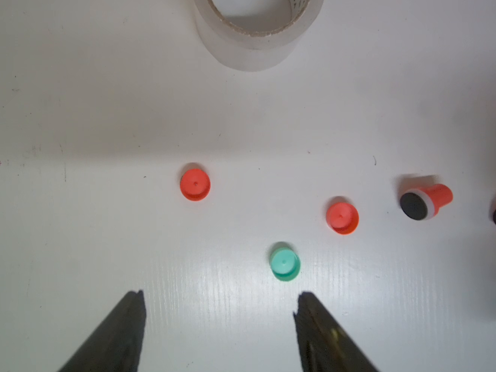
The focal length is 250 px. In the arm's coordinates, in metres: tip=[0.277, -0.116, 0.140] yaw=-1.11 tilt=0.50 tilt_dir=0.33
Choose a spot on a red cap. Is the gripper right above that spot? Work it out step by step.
Red cap: pixel (195, 184)
Going straight down, the gripper lands at: (211, 226)
Error right in the image: about -0.013 m
Error up in the image: about 0.035 m
Image right, in the arm's axes = (cos(yaw), sin(yaw)) = (cos(-1.11), sin(-1.11)) = (0.445, -0.896)
Image up, in the arm's axes = (-sin(yaw), cos(yaw)) = (0.896, 0.445)
Move = error right * image right + error up * image up = -0.013 * (0.445, -0.896) + 0.035 * (0.896, 0.445) = (0.026, 0.027) m
Goal = tip + move = (0.277, -0.116) + (0.026, 0.027) = (0.303, -0.089) m
Distance to move = sqrt(0.026^2 + 0.027^2) = 0.037 m
Lined up (within 0.02 m)? 0.037 >= 0.02, so no
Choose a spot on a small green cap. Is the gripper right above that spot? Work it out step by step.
Small green cap: pixel (285, 265)
Going straight down, the gripper lands at: (211, 226)
Error right in the image: about 0.067 m
Error up in the image: about -0.032 m
Image right, in the arm's axes = (cos(yaw), sin(yaw)) = (cos(-1.11), sin(-1.11)) = (0.445, -0.896)
Image up, in the arm's axes = (-sin(yaw), cos(yaw)) = (0.896, 0.445)
Move = error right * image right + error up * image up = 0.067 * (0.445, -0.896) + (-0.032) * (0.896, 0.445) = (0.001, -0.074) m
Goal = tip + move = (0.277, -0.116) + (0.001, -0.074) = (0.278, -0.190) m
Distance to move = sqrt(0.001^2 + (-0.074)^2) = 0.074 m
Lined up (within 0.02 m)? 0.074 >= 0.02, so no
